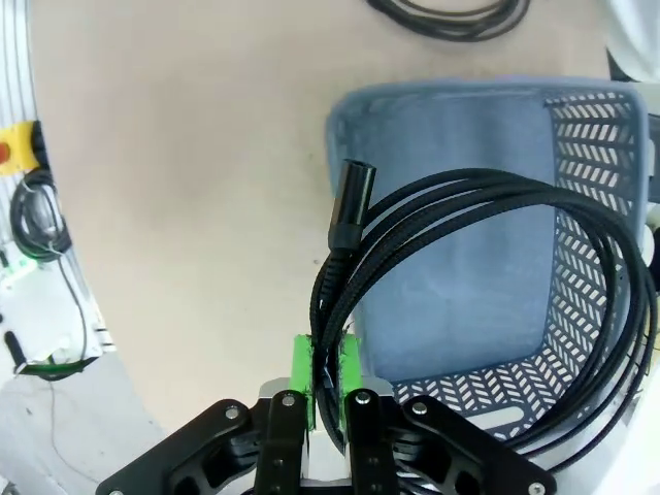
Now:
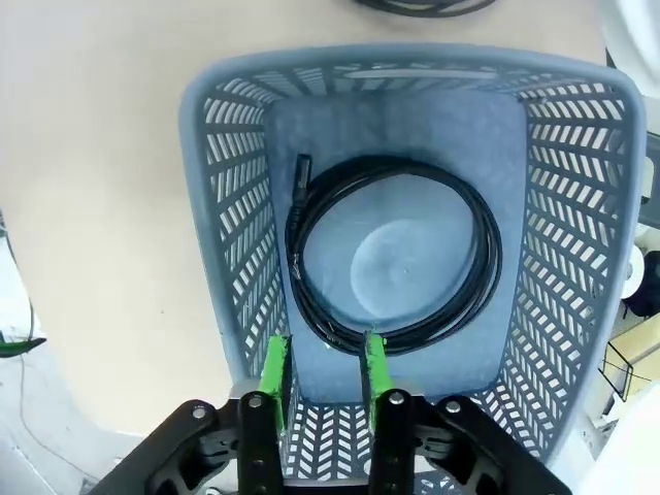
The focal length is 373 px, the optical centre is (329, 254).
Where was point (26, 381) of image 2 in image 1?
[56, 407]
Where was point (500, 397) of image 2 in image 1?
[547, 359]
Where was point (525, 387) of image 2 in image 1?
[569, 344]
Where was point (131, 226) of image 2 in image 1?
[217, 233]
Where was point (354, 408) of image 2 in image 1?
[424, 382]
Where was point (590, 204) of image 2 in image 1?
[610, 184]
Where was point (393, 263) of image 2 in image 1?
[454, 248]
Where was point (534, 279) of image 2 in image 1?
[569, 251]
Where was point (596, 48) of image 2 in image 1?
[601, 55]
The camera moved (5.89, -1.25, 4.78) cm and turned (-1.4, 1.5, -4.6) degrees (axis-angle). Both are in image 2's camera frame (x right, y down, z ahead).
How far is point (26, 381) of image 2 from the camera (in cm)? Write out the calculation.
In image 1: (56, 407)
Lens distortion: too large to triangulate
Depth by eye ≈ 156.6 cm
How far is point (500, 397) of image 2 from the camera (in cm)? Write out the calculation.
In image 1: (547, 359)
Lens distortion: too large to triangulate
Depth by eye ≈ 32.3 cm
